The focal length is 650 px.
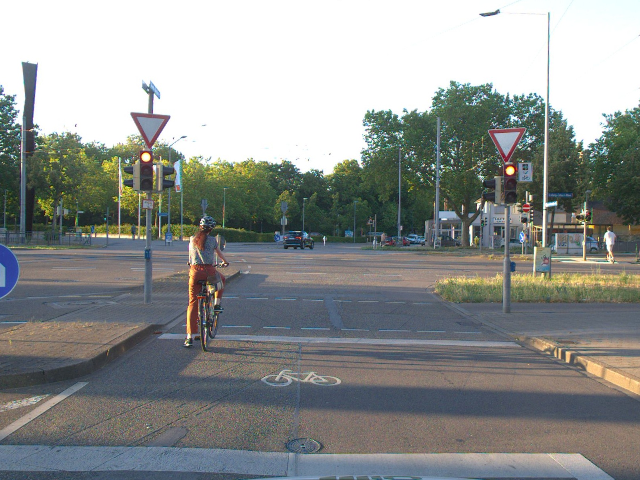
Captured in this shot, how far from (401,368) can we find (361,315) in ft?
17.8

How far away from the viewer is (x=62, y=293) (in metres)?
16.7

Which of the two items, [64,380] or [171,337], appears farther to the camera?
[171,337]

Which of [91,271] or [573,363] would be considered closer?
[573,363]

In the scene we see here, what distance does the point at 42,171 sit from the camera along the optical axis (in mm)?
59463

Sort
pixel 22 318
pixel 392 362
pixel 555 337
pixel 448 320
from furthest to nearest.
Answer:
pixel 448 320 > pixel 22 318 > pixel 555 337 > pixel 392 362

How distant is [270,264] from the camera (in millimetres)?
29717

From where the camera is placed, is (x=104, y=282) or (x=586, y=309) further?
(x=104, y=282)

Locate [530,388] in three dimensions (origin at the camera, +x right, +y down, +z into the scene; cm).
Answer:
(228, 154, 696)

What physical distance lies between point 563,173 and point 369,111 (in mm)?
21127

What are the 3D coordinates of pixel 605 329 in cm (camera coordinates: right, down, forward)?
(488, 145, 1095)

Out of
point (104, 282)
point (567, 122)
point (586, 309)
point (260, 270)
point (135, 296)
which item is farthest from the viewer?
point (567, 122)

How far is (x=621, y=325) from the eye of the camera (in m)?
11.4

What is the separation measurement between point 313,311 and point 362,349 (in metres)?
4.63

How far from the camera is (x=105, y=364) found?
769cm

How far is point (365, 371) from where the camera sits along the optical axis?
7.67 metres

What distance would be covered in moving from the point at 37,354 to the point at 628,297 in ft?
47.4

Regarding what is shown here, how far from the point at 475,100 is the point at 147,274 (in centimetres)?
5024

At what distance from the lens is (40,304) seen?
14.2 meters

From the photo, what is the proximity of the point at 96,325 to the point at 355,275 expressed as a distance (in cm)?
1539

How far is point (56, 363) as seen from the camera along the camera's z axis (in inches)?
276

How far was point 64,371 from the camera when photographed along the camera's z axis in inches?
270

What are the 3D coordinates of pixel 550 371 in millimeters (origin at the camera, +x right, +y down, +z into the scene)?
(2824, 1532, 7846)
